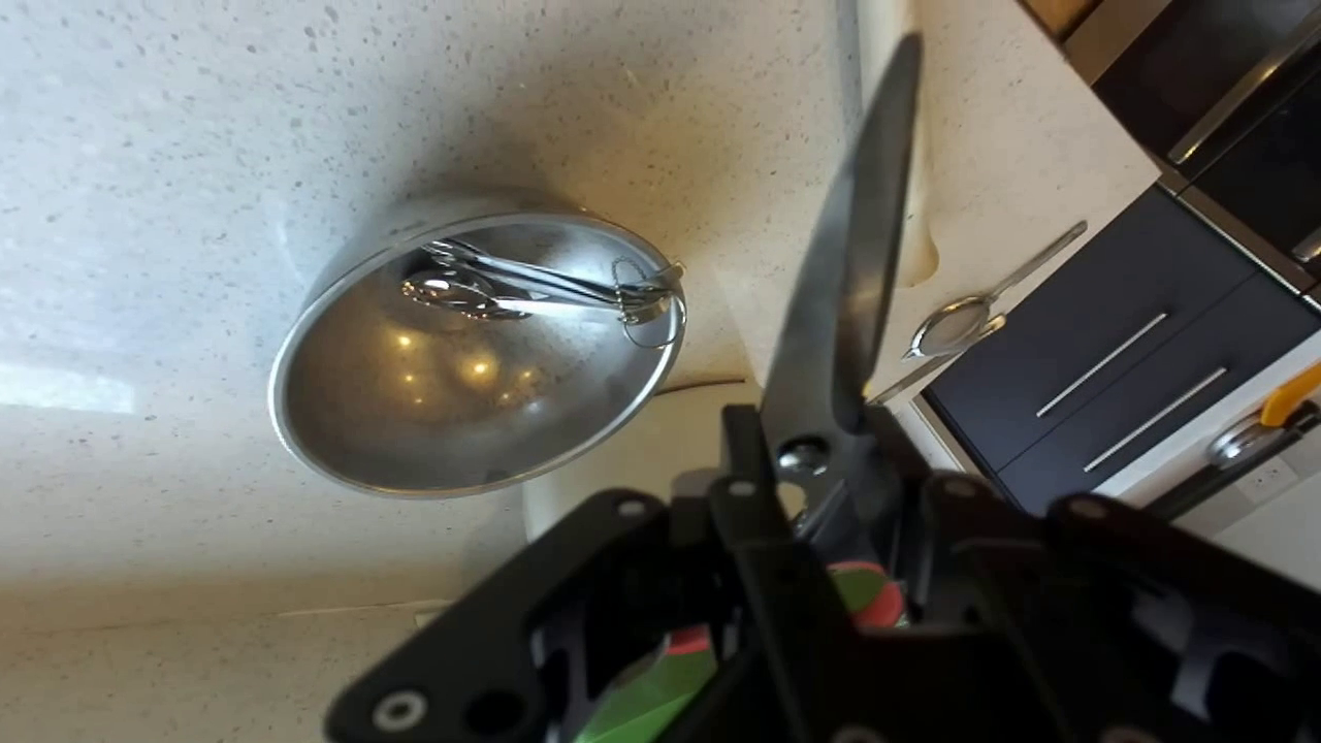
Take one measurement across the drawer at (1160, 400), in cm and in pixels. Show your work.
Real size ≈ 14.7 cm
Opposite edges: (1136, 365), (1179, 427)
Size in pixels = √((1179 - 1136)² + (427 - 365)²) = 75 px
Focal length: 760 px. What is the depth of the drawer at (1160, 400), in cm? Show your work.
Depth = focal length · real size / size in pixels = 760 · 14.7 / 75 = 149.0 cm
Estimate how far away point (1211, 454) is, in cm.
165.2
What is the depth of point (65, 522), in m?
0.429
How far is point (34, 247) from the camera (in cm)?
30.7
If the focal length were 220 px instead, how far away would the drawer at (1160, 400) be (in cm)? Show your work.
Depth = focal length · real size / size in pixels = 220 · 14.7 / 75 = 43.1 cm
